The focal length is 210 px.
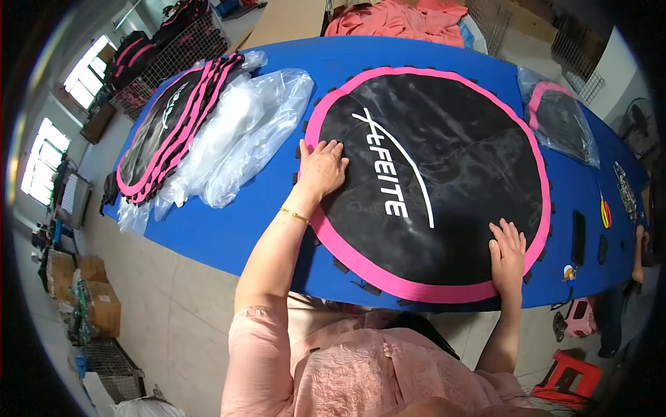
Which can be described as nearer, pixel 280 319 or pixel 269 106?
pixel 280 319

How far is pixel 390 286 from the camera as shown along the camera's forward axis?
0.397 metres

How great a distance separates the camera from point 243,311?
0.908 ft

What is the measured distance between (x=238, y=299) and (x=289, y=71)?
0.686 meters

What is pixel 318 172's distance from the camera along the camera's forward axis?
405 mm

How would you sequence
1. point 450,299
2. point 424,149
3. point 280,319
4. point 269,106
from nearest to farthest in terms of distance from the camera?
point 280,319, point 450,299, point 424,149, point 269,106

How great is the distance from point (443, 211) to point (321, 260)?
0.916 ft

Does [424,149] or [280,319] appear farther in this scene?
[424,149]

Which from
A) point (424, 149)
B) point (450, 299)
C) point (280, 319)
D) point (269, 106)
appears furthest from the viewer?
point (269, 106)

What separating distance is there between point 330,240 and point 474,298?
33.8 centimetres

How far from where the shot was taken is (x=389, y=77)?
1.920ft

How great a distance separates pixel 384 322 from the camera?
453 mm

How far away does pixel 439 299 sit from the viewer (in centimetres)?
37.3

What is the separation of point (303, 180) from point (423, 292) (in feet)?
1.067

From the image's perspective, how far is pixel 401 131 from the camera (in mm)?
510

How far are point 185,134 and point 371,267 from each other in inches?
25.57

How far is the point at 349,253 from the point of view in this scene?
428 millimetres

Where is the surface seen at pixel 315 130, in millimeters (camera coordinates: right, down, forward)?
(-68, -201, 538)

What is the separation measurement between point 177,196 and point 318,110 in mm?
507

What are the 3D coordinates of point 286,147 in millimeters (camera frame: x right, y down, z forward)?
(-150, -163, 558)

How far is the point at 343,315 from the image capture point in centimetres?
54.0

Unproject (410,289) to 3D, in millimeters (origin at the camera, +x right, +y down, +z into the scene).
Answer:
(139, 165, 388)
